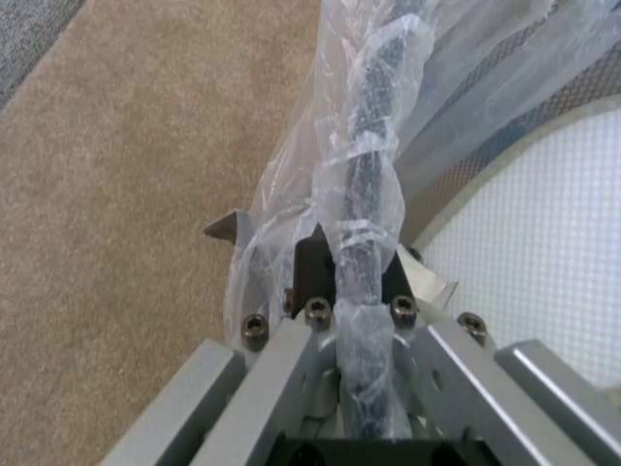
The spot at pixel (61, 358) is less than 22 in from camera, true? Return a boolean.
True
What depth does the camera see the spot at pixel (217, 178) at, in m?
0.39 m.
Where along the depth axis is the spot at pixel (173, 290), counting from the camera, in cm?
34 cm.
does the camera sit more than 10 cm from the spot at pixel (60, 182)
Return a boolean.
True
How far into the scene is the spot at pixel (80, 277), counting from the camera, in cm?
32 cm.
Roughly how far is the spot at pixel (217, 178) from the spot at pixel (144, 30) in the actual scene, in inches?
8 in.
